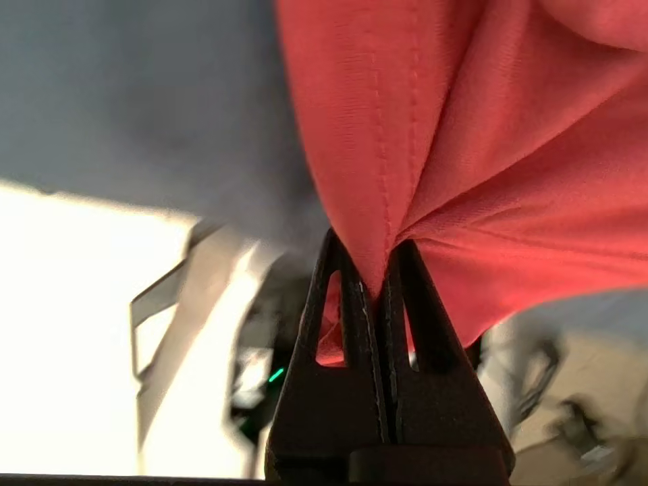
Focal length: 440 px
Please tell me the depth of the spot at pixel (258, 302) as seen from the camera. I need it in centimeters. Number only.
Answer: 53.6
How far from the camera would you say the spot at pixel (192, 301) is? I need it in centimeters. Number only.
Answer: 51.5
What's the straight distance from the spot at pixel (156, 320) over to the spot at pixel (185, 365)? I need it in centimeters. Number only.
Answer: 6.9
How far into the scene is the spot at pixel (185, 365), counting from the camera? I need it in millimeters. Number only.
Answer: 560
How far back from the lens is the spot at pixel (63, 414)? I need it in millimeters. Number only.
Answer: 936
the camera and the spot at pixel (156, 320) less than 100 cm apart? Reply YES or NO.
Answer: YES.
